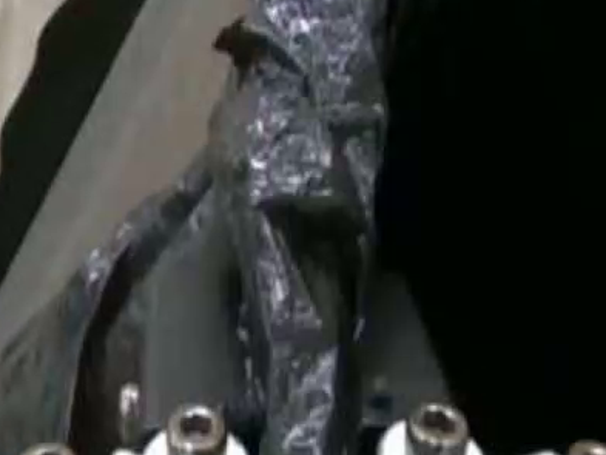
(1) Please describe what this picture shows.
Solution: The picture shows a close view of crinkled, shiny dark plastic-like material, with metallic socket-head screws along the bottom edge and a very dark area on the right.
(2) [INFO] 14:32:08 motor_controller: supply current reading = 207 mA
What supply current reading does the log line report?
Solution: 207 mA
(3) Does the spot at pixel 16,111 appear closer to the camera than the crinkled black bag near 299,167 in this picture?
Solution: no
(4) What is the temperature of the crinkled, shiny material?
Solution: The photo cannot show that.
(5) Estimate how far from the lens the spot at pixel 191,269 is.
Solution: about 111 millimetres
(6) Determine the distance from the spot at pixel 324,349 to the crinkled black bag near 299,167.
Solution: about 21 millimetres
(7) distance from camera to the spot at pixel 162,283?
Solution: about 112 millimetres
